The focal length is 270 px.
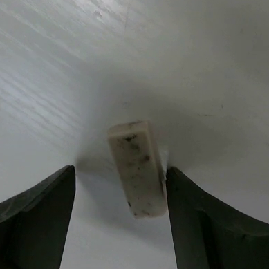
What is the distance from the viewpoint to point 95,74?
0.128m

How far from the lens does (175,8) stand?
4.43 inches

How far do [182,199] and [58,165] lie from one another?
79mm

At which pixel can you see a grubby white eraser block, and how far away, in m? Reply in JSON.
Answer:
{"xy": [137, 167], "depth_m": 0.137}

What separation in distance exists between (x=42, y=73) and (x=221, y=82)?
0.276 feet

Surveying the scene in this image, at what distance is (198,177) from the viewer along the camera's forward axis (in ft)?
0.486

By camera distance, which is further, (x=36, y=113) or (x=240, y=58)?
(x=36, y=113)

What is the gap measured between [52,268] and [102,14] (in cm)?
10.8

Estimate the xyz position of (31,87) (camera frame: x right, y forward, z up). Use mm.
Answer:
(-51, 134, 23)

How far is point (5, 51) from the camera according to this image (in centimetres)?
12.7

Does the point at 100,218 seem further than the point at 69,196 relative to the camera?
Yes

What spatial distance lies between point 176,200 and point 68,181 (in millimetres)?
54

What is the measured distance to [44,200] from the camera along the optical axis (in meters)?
0.098

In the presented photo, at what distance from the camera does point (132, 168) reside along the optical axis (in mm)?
138

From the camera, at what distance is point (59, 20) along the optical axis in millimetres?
119

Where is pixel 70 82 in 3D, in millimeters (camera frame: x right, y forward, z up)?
(-31, 131, 25)

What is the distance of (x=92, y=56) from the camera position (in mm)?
124

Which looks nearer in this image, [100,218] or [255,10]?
[255,10]
